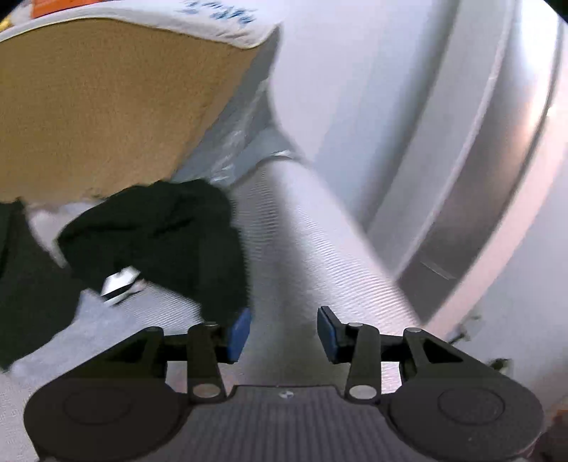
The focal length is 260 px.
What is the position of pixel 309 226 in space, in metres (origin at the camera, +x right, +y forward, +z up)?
(0.022, 0.263, 0.025)

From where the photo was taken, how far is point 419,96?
1.946 ft

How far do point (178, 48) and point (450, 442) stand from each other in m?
0.521

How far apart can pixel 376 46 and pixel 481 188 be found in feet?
1.428

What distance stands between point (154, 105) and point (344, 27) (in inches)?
18.53

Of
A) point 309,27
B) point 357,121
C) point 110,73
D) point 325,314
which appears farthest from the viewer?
point 357,121

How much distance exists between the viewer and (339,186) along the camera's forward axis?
75.9cm

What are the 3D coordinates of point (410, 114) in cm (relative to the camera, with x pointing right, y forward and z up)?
(36.2, 63.4, 40.0)

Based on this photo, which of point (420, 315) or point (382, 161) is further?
point (382, 161)

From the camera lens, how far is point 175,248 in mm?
319

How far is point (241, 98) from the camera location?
427mm

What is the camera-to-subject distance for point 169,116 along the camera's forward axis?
0.382 metres

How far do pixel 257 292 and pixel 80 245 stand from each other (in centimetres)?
25.5

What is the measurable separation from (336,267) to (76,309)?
29.9 cm

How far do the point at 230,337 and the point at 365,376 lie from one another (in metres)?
0.050

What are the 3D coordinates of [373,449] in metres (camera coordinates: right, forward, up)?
(0.016, 0.037, -0.037)

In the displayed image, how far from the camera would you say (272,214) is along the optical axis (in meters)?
0.314

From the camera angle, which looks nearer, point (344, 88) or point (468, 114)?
point (468, 114)

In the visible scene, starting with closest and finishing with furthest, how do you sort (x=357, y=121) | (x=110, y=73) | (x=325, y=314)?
(x=325, y=314) → (x=110, y=73) → (x=357, y=121)

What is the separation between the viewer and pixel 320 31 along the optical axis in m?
0.450

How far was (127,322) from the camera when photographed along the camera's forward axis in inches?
10.23

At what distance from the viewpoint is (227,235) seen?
329 millimetres

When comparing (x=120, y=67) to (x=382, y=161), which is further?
(x=382, y=161)
